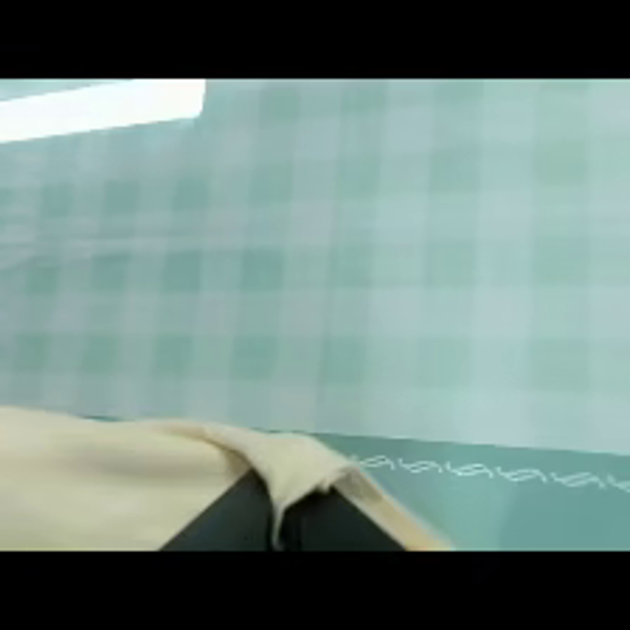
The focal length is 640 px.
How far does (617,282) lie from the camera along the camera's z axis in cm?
45.4

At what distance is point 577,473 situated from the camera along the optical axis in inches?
17.32

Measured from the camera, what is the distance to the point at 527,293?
0.475 m

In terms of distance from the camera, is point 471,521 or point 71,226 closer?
point 471,521

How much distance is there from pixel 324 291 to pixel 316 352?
5.2cm

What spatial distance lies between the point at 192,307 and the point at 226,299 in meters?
0.033

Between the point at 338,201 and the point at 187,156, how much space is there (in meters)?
0.162

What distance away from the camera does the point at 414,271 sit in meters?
0.508

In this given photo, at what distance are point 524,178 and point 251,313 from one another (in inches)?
9.43

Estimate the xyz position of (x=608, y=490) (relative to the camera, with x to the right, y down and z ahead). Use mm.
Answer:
(223, 94, 431)

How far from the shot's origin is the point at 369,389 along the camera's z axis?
0.503 metres

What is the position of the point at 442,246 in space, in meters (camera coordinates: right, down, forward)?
(0.132, -0.081, 0.503)

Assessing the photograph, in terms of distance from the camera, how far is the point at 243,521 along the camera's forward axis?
0.145 m

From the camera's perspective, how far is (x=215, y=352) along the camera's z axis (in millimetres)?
557

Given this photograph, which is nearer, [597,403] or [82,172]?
[597,403]

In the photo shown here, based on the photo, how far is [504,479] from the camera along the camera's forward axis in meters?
0.456

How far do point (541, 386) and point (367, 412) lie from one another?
127mm

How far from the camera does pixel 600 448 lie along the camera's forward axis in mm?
438

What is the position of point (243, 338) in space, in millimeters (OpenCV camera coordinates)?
(-26, -10, 550)

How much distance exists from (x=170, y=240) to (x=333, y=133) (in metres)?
0.174
